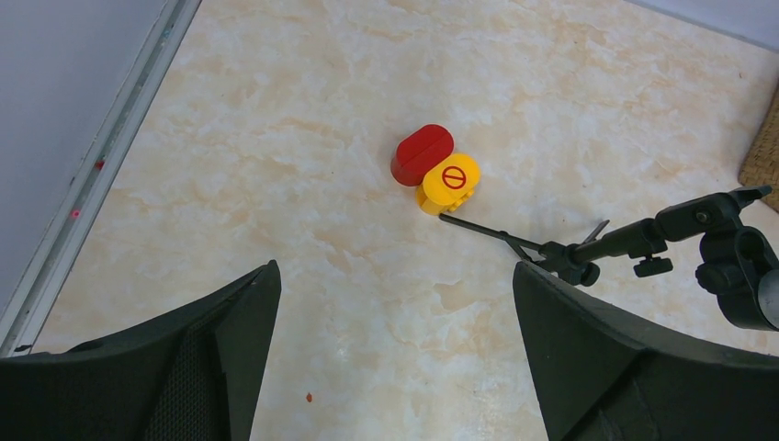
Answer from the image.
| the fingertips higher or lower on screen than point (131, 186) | lower |
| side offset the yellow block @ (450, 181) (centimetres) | 5 to the right |
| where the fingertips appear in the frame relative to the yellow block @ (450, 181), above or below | below |
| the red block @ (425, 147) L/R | right |
